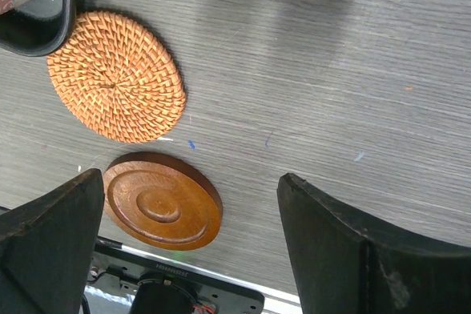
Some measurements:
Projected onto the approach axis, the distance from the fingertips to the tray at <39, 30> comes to 4.5 inches.
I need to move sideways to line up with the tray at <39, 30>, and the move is 3.9 inches left.
